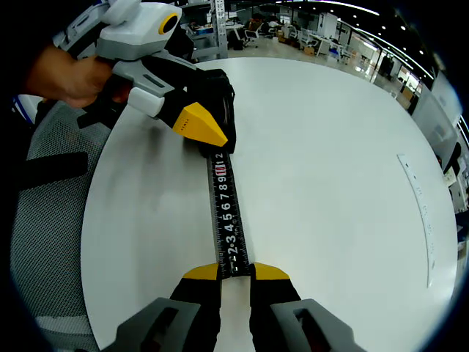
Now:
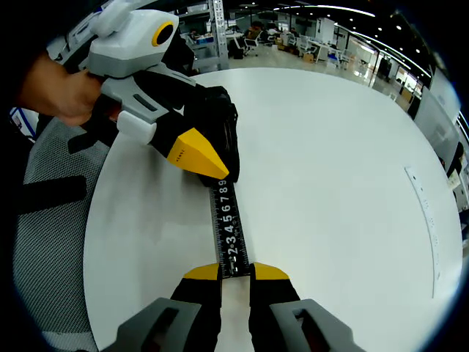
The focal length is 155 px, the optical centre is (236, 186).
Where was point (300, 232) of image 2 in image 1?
[293, 204]
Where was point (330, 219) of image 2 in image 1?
[322, 195]
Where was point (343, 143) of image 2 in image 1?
[336, 128]
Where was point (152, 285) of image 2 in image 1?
[149, 257]
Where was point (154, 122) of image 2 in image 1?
[162, 96]
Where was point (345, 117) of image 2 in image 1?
[340, 106]
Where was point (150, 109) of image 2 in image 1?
[159, 86]
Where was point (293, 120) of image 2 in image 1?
[288, 105]
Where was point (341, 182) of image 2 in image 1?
[333, 162]
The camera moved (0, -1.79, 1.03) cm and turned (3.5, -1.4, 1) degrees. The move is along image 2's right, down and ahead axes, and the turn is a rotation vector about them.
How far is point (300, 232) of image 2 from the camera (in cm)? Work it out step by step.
Same point in image 1: (293, 204)
Lens distortion: too large to triangulate
Depth by eye ≈ 13.7 cm
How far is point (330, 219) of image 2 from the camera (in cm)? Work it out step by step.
Same point in image 1: (322, 195)
Lens distortion: too large to triangulate
Depth by eye ≈ 13.9 cm
